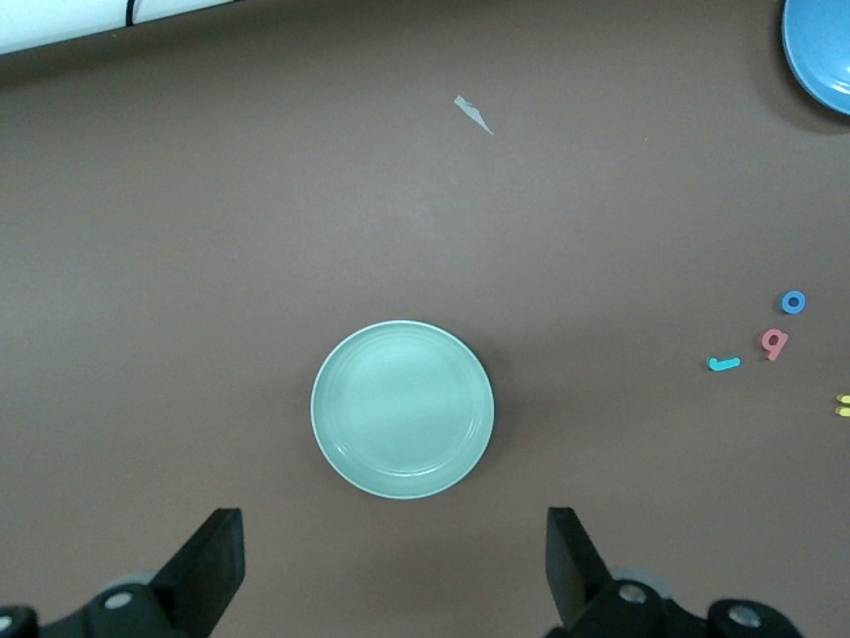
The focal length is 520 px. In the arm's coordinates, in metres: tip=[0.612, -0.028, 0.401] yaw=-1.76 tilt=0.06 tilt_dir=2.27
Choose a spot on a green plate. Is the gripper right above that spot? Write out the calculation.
Green plate: at (403, 392)
Where the gripper would land: (434, 332)
Gap right in the picture ≈ -0.037 m
Gap up in the picture ≈ -0.069 m
Picture right, in the arm's axes = (cos(yaw), sin(yaw)) = (cos(-1.76), sin(-1.76)) = (-0.188, -0.982)
Picture up, in the arm's axes = (-sin(yaw), cos(yaw)) = (0.982, -0.188)
Move = gap right · picture right + gap up · picture up = -0.037 · (-0.188, -0.982) + (-0.069) · (0.982, -0.188) = (-0.061, 0.049) m
Goal = tip + move = (0.612, -0.028) + (-0.061, 0.049) = (0.551, 0.021) m
Distance to move = √((-0.061)² + 0.049²) = 0.078 m
Lined up (within 0.02 m)? 0.078 ≥ 0.02, so no
